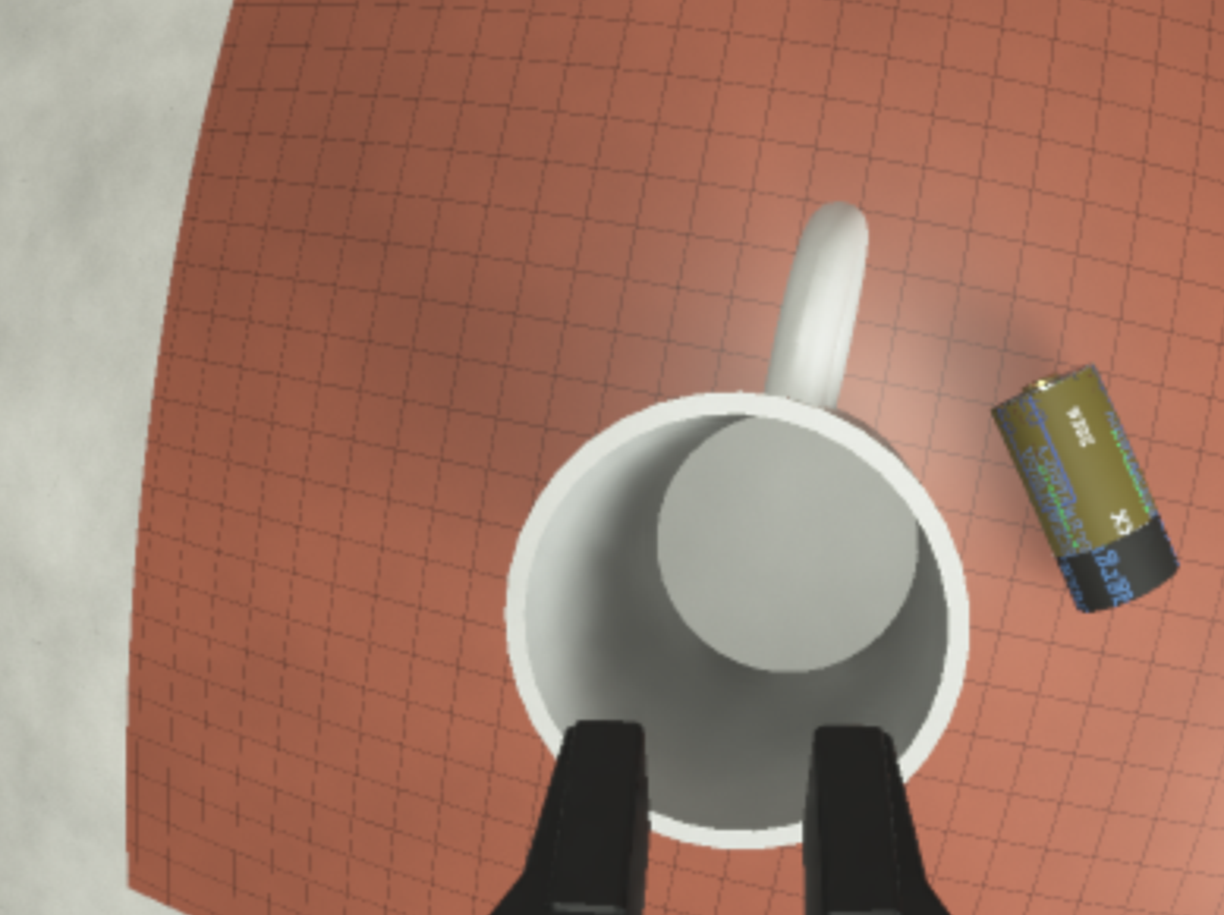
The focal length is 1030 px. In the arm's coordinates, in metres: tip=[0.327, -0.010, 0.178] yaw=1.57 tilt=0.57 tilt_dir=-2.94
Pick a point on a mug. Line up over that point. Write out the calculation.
Mug: pixel (744, 580)
Going straight down, the gripper lands at: (804, 584)
Gap right in the picture ≈ -0.015 m
Gap up in the picture ≈ 0.001 m
Picture right, in the arm's axes = (cos(yaw), sin(yaw)) = (cos(1.57), sin(1.57)) = (0.001, 1.000)
Picture up, in the arm's axes = (-sin(yaw), cos(yaw)) = (-1.000, 0.001)
Move = gap right * picture right + gap up * picture up = -0.015 * (0.001, 1.000) + 0.001 * (-1.000, 0.001) = (-0.001, -0.015) m
New position = tip + move = (0.327, -0.010) + (-0.001, -0.015) = (0.326, -0.025) m
Length of the move = sqrt((-0.001)^2 + (-0.015)^2) = 0.015 m
Already lined up (within 0.02 m)? 0.015 < 0.02, so yes
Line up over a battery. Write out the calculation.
Battery: pixel (1087, 488)
Going straight down, the gripper lands at: (804, 584)
Gap right in the picture ≈ 0.060 m
Gap up in the picture ≈ 0.026 m
Picture right, in the arm's axes = (cos(yaw), sin(yaw)) = (cos(1.57), sin(1.57)) = (0.001, 1.000)
Picture up, in the arm's axes = (-sin(yaw), cos(yaw)) = (-1.000, 0.001)
Move = gap right * picture right + gap up * picture up = 0.060 * (0.001, 1.000) + 0.026 * (-1.000, 0.001) = (-0.026, 0.060) m
New position = tip + move = (0.327, -0.010) + (-0.026, 0.060) = (0.301, 0.050) m
Length of the move = sqrt((-0.026)^2 + 0.060^2) = 0.065 m
Already lined up (within 0.02 m)? 0.065 >= 0.02, so no
